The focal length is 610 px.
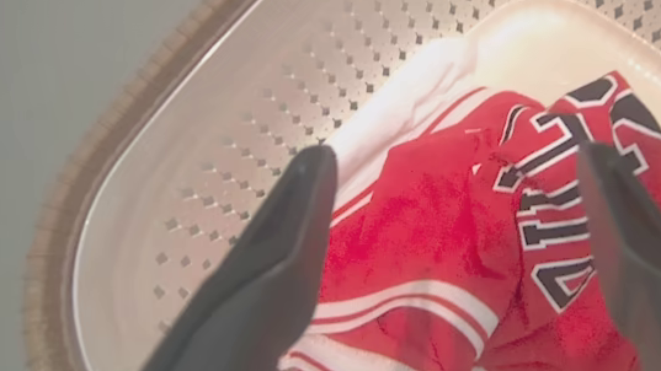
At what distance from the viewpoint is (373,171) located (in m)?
0.313

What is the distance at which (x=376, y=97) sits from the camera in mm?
297

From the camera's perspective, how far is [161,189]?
0.764ft

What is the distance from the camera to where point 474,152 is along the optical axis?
27.7 cm

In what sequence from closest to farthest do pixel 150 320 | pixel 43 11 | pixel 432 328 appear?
pixel 150 320 < pixel 432 328 < pixel 43 11

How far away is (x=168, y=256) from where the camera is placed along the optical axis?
0.803ft

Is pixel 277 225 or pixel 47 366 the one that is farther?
pixel 47 366

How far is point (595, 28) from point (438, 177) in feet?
0.385

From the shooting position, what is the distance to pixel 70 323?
0.202 m

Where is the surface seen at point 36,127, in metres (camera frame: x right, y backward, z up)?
(-0.163, -0.380, 0.035)

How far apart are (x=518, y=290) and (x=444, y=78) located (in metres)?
0.112

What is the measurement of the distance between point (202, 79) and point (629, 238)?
16.9 cm

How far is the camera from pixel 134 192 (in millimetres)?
223

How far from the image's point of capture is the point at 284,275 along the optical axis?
8.2cm

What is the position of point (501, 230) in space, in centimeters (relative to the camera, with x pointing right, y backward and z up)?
(7.3, -26.1, -2.0)

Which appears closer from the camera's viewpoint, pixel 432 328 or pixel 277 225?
pixel 277 225

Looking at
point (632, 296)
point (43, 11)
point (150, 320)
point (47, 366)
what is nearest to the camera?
point (632, 296)

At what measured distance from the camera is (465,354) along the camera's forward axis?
26.6cm

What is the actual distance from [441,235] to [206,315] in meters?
0.211

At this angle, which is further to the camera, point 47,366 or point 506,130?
point 506,130

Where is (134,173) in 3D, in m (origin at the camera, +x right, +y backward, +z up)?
(-0.063, -0.219, 0.005)

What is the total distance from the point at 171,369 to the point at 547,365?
22.9 cm

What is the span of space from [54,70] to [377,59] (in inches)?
8.19
